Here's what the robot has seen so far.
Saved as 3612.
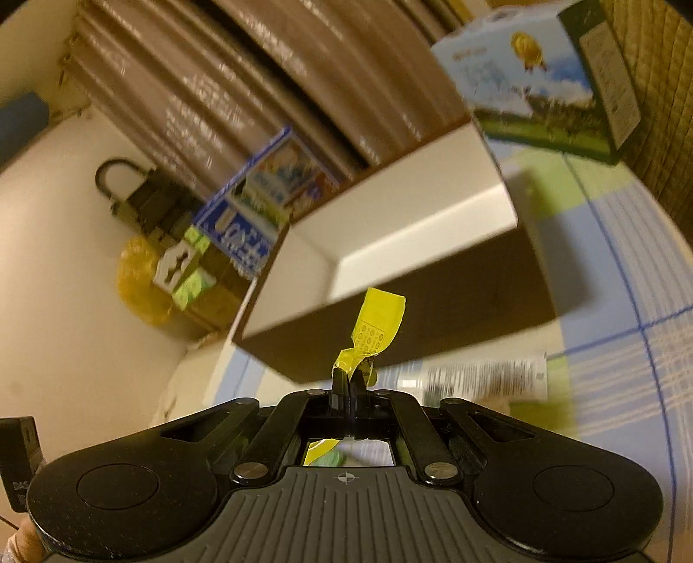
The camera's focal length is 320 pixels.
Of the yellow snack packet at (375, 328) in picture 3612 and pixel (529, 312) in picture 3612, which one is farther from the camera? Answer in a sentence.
Pixel (529, 312) in picture 3612 is more distant.
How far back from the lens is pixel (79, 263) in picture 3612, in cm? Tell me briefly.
Around 137.4 cm.
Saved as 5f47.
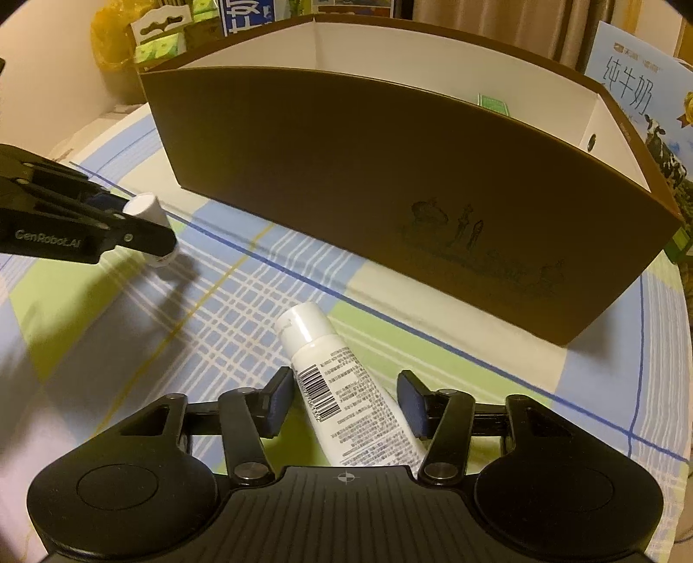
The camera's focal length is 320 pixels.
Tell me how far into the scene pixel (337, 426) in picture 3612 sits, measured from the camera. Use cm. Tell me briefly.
9.7 cm from the camera.
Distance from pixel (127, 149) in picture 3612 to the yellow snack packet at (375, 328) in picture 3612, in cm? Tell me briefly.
approx 240.1 cm
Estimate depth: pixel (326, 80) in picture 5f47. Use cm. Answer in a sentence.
Pixel (326, 80) in picture 5f47 sits about 12.0 cm away.
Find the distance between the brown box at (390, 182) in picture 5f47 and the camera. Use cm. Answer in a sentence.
I'd estimate 15.2 cm.
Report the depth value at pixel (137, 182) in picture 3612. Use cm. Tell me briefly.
173.6 cm.
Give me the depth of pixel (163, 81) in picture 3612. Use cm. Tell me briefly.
125.6 cm, roughly.
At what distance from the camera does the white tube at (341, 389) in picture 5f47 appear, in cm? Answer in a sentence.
I'd estimate 12.5 cm.
